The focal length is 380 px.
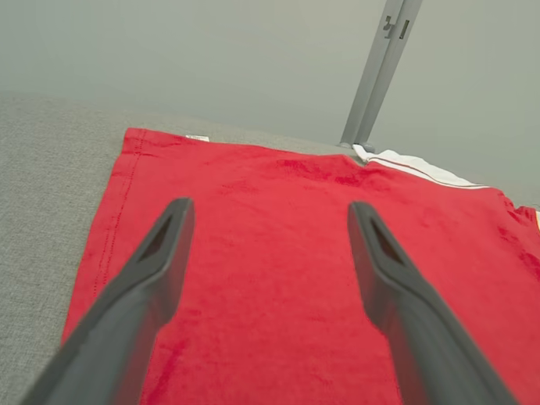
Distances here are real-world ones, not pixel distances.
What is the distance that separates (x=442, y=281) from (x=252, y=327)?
5.98 inches

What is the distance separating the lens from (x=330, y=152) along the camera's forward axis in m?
0.46

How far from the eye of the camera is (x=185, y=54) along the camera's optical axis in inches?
27.01

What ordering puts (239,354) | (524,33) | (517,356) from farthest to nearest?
(524,33) > (517,356) > (239,354)

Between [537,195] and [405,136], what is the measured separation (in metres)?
0.36

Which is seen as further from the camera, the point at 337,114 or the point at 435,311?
the point at 337,114

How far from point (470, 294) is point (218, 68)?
0.58 meters

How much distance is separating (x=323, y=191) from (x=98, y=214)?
195 millimetres

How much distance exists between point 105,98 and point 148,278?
0.74 metres

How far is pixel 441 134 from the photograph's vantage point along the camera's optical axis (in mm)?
826

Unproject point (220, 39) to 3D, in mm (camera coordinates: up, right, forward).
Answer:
(295, -89, 676)

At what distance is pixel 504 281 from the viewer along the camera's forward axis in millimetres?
300

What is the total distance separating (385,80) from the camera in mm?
751

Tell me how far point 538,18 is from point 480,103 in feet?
0.58

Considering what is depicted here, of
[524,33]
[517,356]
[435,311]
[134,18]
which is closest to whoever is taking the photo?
[435,311]

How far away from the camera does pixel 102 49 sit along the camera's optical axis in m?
0.67

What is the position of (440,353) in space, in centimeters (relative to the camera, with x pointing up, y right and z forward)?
(-2.5, 2.9, 6.5)

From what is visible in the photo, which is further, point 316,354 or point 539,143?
point 539,143

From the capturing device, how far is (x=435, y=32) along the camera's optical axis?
70.7cm

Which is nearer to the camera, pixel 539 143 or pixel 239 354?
pixel 239 354

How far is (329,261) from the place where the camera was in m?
0.28

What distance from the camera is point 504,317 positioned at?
0.27 metres

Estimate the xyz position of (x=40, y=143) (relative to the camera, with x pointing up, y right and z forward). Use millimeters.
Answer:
(54, -209, 338)
